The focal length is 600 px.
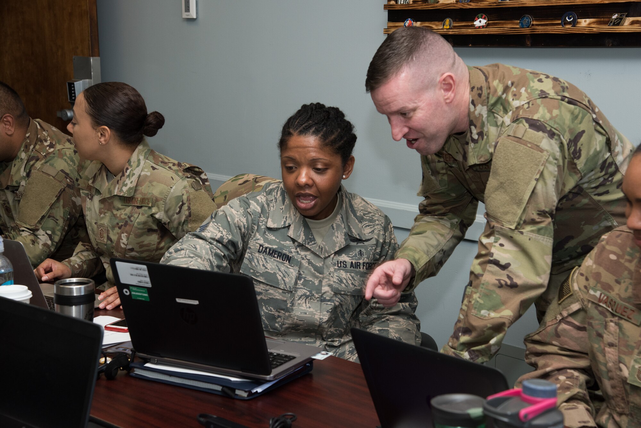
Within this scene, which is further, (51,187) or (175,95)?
(175,95)

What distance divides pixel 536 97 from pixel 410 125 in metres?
0.29

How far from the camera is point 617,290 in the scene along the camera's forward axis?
121cm

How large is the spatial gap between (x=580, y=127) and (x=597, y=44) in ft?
3.06

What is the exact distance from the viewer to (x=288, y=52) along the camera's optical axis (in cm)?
299

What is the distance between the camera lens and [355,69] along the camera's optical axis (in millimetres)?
2766

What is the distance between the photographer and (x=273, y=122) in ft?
10.2

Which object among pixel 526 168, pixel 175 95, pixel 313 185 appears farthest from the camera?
pixel 175 95

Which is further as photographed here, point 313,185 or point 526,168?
point 313,185

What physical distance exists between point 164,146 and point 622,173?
280 cm

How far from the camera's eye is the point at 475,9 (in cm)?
230

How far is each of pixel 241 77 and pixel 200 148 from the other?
52 cm

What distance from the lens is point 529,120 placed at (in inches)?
50.7

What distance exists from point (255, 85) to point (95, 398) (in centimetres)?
219

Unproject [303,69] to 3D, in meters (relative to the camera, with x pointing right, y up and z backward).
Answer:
(-0.08, 0.71, -2.95)

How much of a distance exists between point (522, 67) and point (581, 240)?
0.99 m

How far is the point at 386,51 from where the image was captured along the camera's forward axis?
56.6 inches

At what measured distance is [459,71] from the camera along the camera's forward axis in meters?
1.45

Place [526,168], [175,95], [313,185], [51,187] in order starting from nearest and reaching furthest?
[526,168] < [313,185] < [51,187] < [175,95]

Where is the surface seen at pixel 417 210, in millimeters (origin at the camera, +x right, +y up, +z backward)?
(433, 17, -2682)

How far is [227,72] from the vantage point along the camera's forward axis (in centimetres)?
326

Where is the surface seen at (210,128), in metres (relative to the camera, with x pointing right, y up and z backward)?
(-0.62, 0.48, -3.40)
